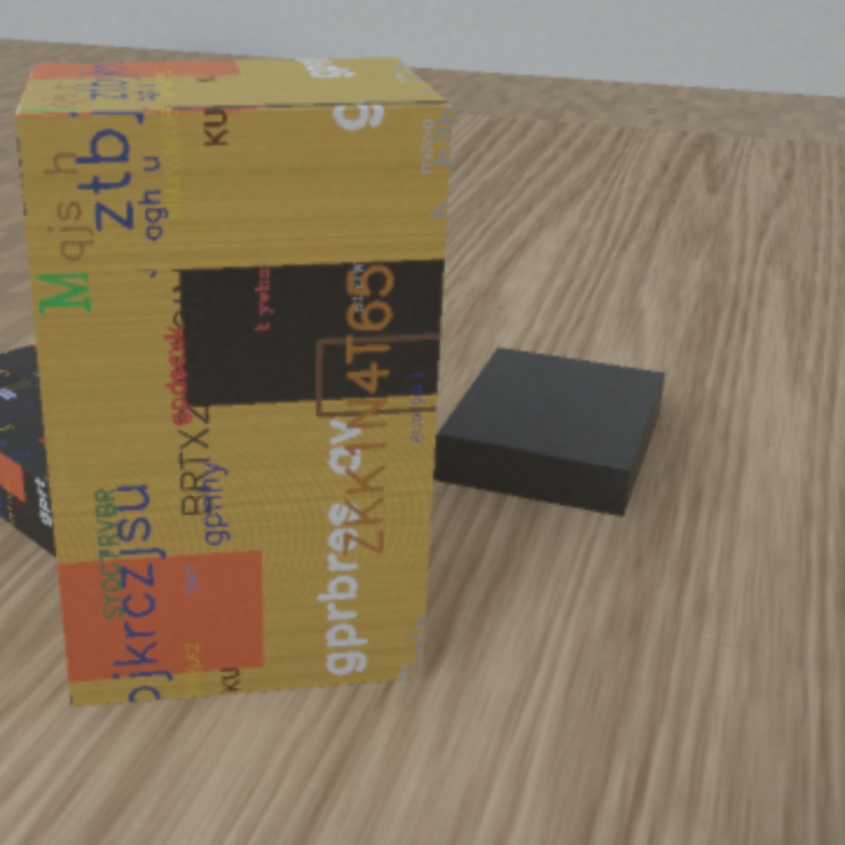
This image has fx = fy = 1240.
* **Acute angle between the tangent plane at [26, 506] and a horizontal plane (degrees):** 90
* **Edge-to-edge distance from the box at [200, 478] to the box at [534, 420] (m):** 0.067
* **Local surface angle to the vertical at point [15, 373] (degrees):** 90
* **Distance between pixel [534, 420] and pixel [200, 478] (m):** 0.209
